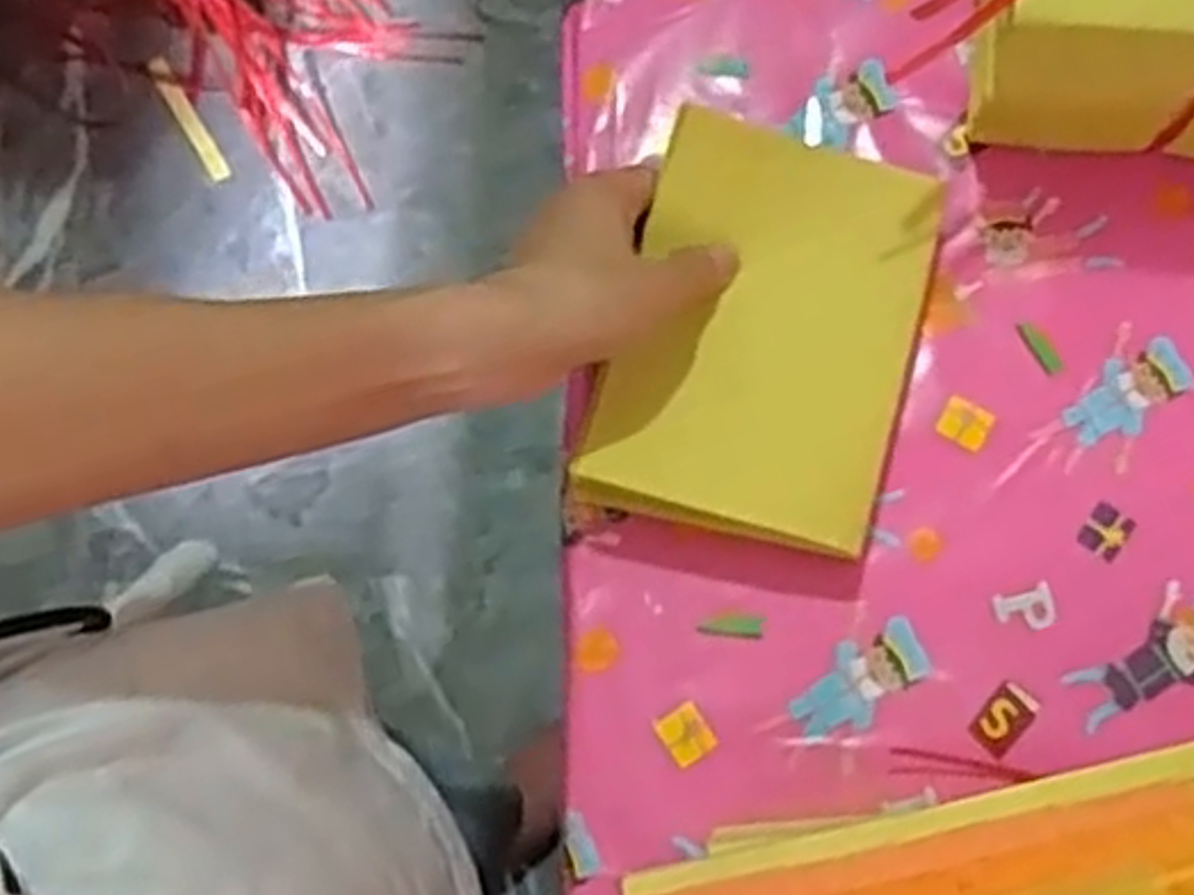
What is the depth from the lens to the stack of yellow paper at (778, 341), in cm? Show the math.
Opposite edges: (825, 148), (710, 531)
True size across the view ≈ 15.9 cm
Size in the image = √((825 − 710)² + (531 − 148)²) = 400 px
Focal length ≈ 1410 px
Distance from the camera = focal length × true size / size in the image = 1410 × 15.9 / 400 = 56.0 cm
